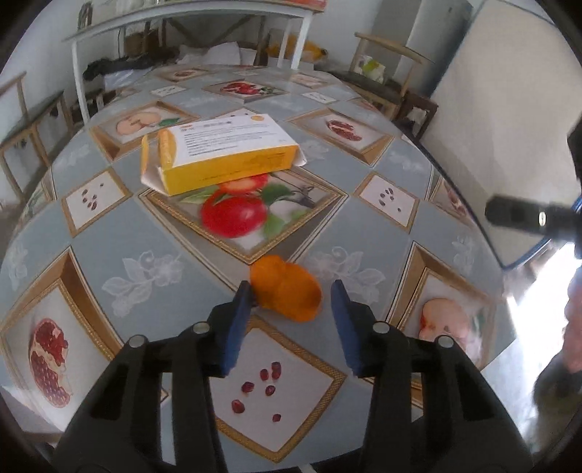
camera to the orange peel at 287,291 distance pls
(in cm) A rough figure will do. ~11 cm
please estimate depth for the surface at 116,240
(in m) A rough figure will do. ~0.13 m
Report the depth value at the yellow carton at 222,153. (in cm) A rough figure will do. ~16 cm
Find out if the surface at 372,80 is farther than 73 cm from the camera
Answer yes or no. Yes
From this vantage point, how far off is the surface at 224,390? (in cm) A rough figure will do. ~9 cm
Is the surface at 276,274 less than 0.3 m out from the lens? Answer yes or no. Yes
